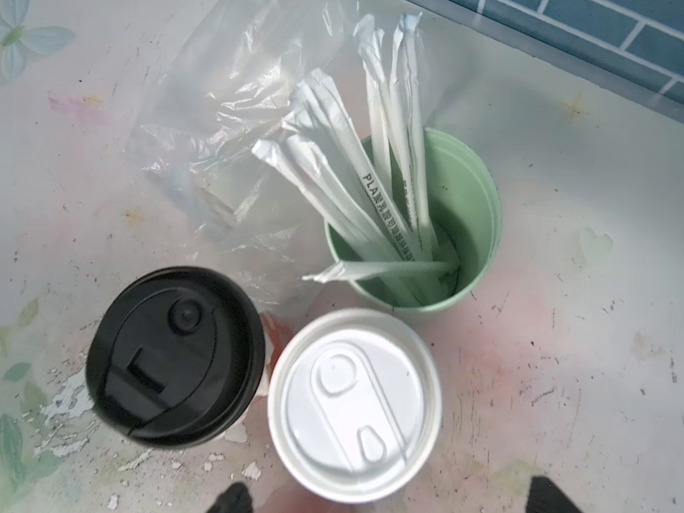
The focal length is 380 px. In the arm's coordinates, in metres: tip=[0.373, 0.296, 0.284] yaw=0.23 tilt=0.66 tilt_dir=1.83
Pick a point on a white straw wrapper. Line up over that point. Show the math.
White straw wrapper: at (370, 178)
Spot straight below the gripper: (386, 432)
Gap right in the image: about -0.010 m
Gap up in the image: about 0.132 m
Image right, in the arm's axes = (cos(yaw), sin(yaw)) = (cos(0.23), sin(0.23)) = (0.974, 0.228)
Image up, in the arm's axes = (-sin(yaw), cos(yaw)) = (-0.228, 0.974)
Move = gap right * image right + gap up * image up = -0.010 * (0.974, 0.228) + 0.132 * (-0.228, 0.974) = (-0.040, 0.126) m
Target = tip + move = (0.373, 0.296) + (-0.040, 0.126) = (0.333, 0.422) m
Length of the move = sqrt((-0.040)^2 + 0.126^2) = 0.132 m
Lined up to begin with (within 0.02 m)? 0.132 >= 0.02, so no
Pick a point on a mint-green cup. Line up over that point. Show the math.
Mint-green cup: at (471, 204)
Spot straight below the gripper: (386, 432)
Gap right in the image: about 0.061 m
Gap up in the image: about 0.136 m
Image right, in the arm's axes = (cos(yaw), sin(yaw)) = (cos(0.23), sin(0.23)) = (0.974, 0.228)
Image up, in the arm's axes = (-sin(yaw), cos(yaw)) = (-0.228, 0.974)
Move = gap right * image right + gap up * image up = 0.061 * (0.974, 0.228) + 0.136 * (-0.228, 0.974) = (0.028, 0.146) m
Target = tip + move = (0.373, 0.296) + (0.028, 0.146) = (0.401, 0.442) m
Length of the move = sqrt(0.028^2 + 0.146^2) = 0.149 m
Lined up to begin with (within 0.02 m)? 0.149 >= 0.02, so no
